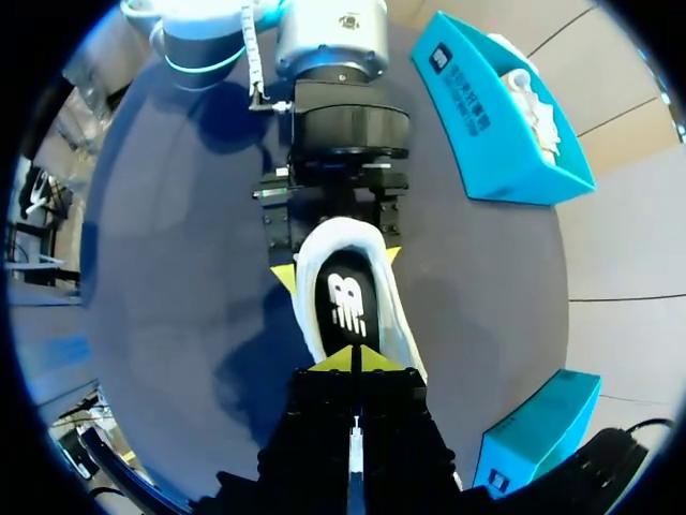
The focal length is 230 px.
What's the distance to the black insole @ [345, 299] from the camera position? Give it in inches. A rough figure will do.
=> Roughly 7 inches
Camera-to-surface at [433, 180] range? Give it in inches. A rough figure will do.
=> Roughly 11 inches
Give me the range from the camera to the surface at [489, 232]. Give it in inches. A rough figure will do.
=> Roughly 12 inches
